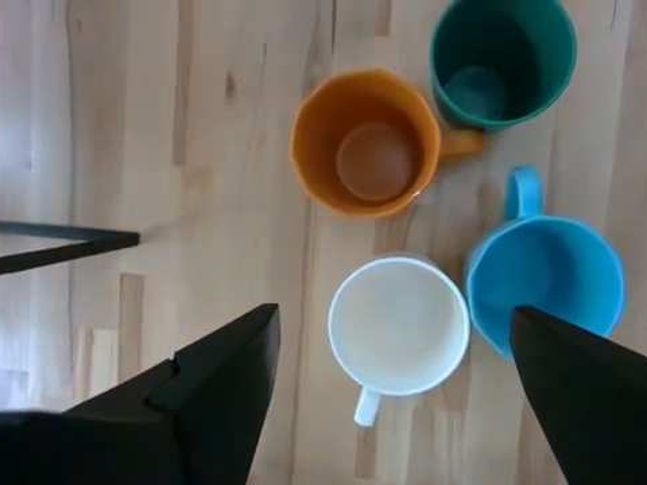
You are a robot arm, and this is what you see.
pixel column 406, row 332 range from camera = 29 centimetres
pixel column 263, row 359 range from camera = 9 centimetres
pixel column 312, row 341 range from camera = 37 centimetres
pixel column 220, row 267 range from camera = 38 centimetres
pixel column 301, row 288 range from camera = 37 centimetres
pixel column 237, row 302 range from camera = 38 centimetres
